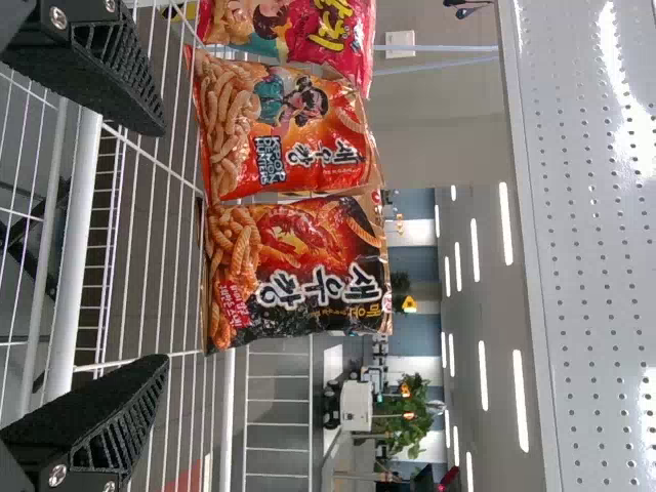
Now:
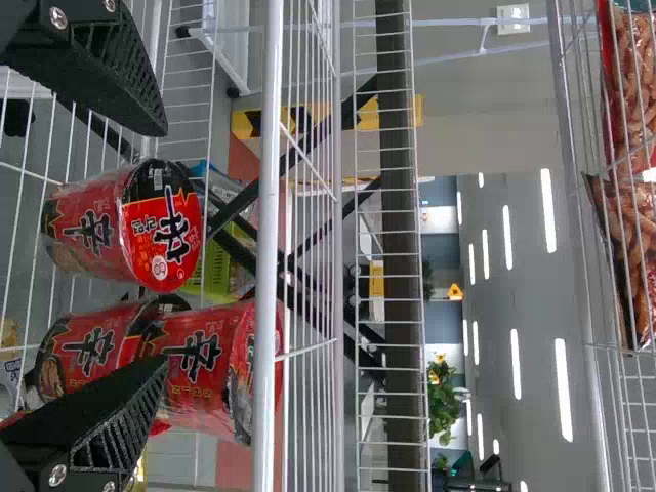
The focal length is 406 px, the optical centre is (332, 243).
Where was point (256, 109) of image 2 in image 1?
hidden
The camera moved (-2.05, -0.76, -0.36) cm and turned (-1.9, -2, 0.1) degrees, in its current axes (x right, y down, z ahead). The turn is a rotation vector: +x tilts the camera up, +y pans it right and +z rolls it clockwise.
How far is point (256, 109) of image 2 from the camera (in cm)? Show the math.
Match in image 1: hidden, so can't triangulate
Estimated depth ≈ 174.4 cm
